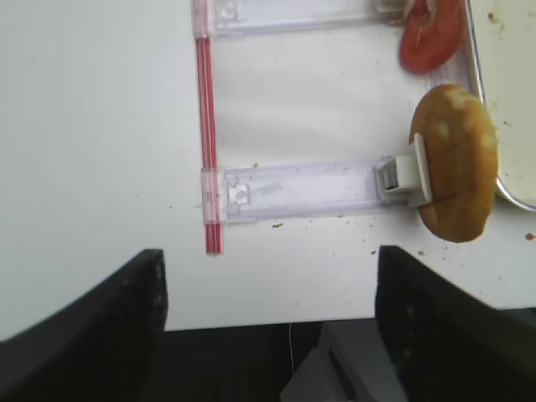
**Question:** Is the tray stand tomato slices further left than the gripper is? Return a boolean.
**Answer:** false

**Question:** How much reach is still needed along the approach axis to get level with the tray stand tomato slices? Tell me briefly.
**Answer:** 0.195 metres ahead.

